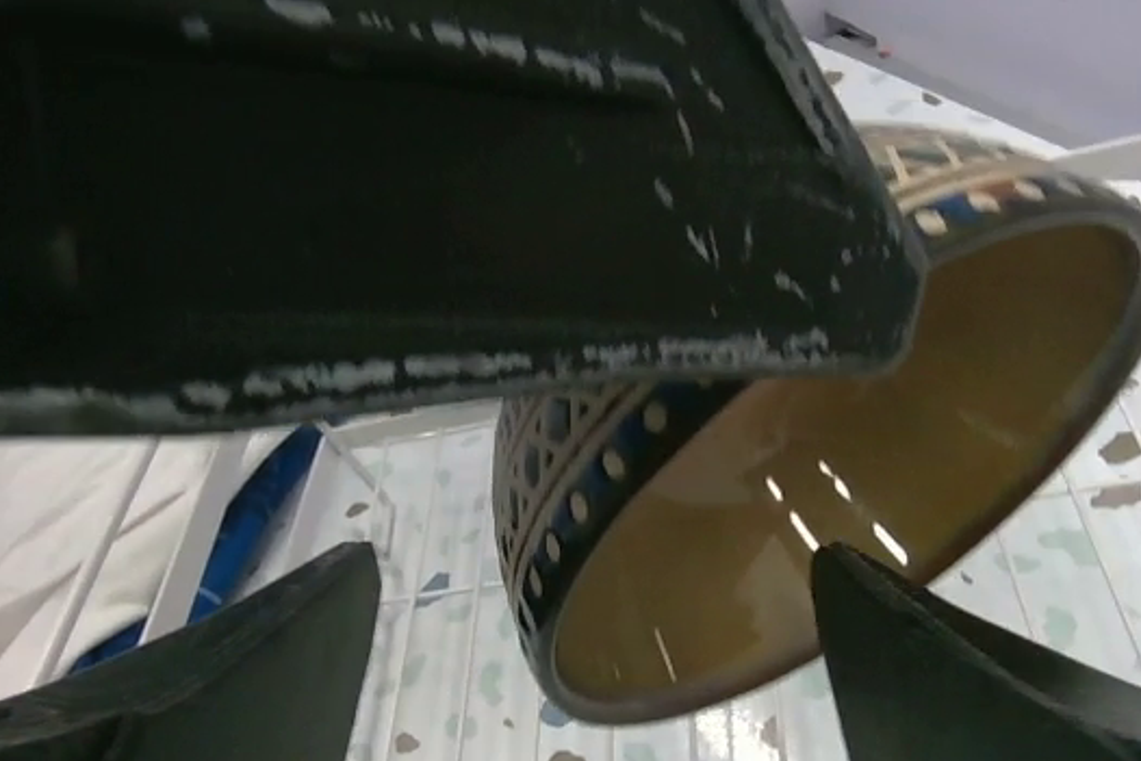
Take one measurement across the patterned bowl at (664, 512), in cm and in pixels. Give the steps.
Real span ≈ 9.5 cm
Edges: (523, 642), (1110, 188)
Apparent span = sqrt((1110 - 523)^2 + (642 - 188)^2) = 742 px
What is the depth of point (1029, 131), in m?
0.47
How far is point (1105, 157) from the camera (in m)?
0.28
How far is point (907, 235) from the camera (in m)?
0.08
